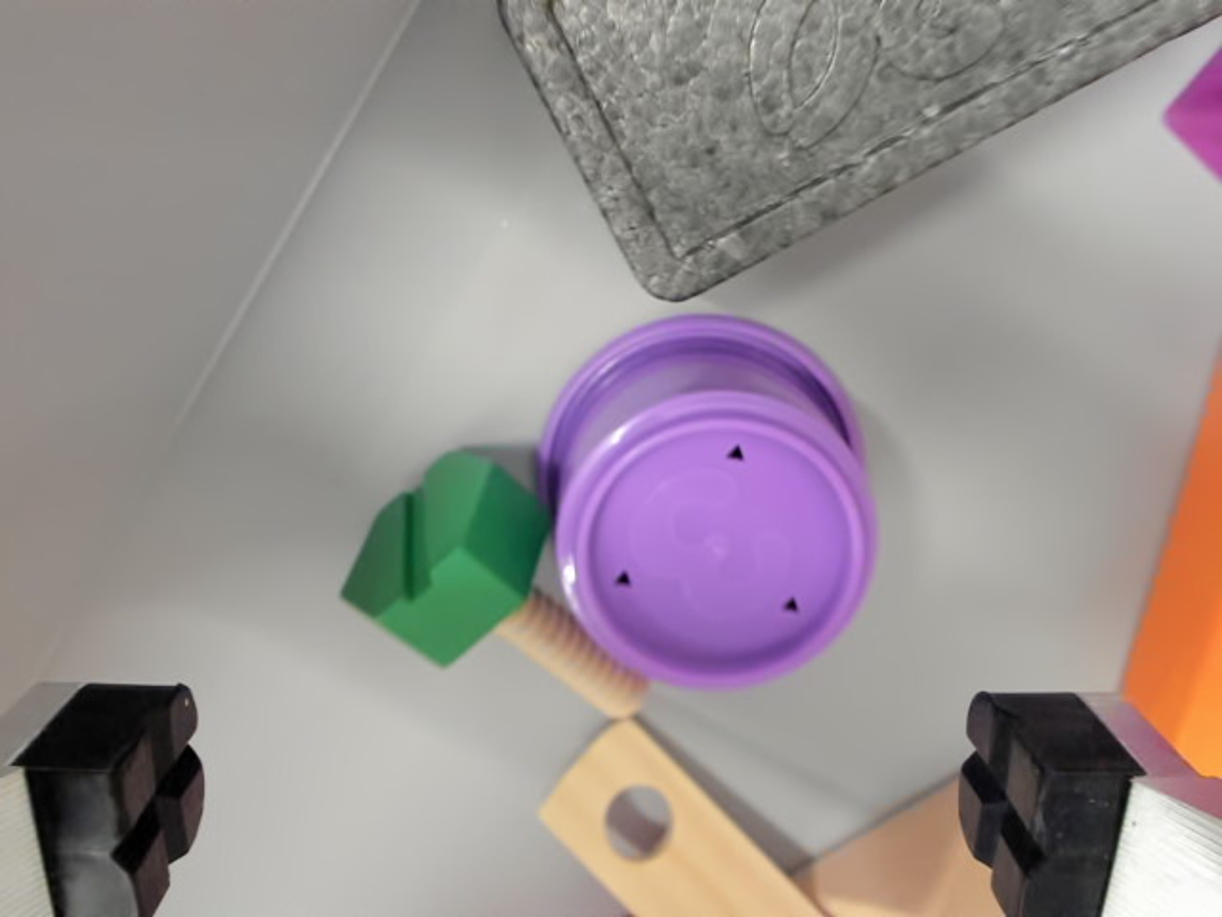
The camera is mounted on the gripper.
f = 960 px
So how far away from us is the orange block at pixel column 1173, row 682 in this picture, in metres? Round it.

0.17 metres

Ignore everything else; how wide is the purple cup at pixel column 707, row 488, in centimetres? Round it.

5 centimetres

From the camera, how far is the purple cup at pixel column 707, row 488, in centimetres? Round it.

14 centimetres

